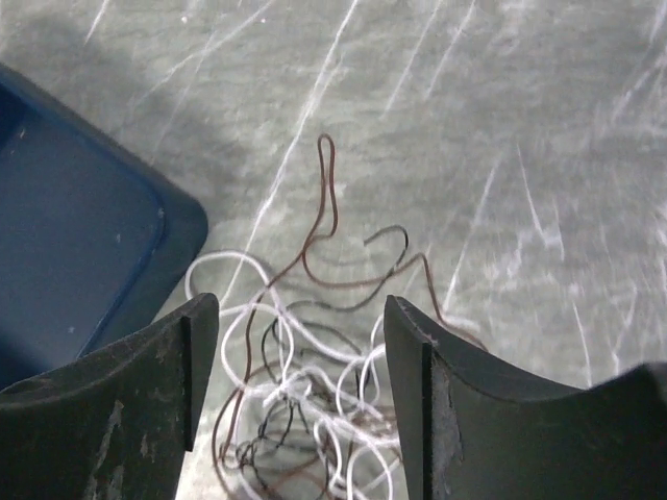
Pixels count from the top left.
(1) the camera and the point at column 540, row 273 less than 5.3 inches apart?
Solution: no
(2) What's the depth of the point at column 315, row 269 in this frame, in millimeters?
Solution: It's about 261 millimeters away.
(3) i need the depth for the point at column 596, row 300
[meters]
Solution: 0.249 meters.
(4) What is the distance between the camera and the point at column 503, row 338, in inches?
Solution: The camera is 9.9 inches from the point at column 503, row 338.
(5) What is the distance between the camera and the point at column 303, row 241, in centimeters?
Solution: 26.2 centimeters or so.
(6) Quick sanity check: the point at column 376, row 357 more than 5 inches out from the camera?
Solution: yes
